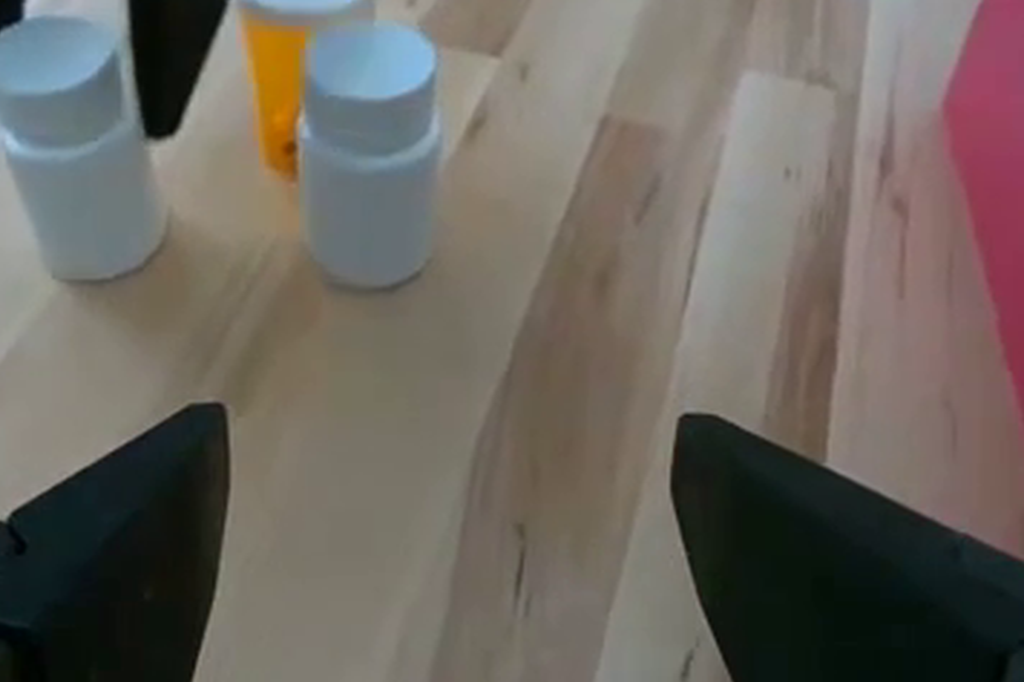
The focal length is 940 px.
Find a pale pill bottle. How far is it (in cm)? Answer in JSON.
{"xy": [50, 61], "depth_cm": 24.2}
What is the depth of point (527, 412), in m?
0.255
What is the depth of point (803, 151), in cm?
32.9
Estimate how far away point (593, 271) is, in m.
0.290
